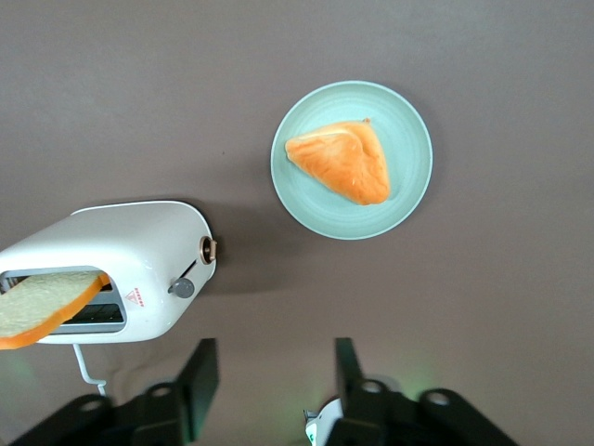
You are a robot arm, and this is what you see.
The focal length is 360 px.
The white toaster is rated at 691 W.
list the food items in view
bread slice, triangular pastry-like piece

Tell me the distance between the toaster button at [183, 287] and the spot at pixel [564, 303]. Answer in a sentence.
The spot at pixel [564, 303] lies at a distance from the toaster button at [183, 287] of about 52.1 cm.

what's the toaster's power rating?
691 W

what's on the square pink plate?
plate is round and pale teal; it holds a golden-brown triangular piece

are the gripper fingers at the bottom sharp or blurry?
a bit blurry

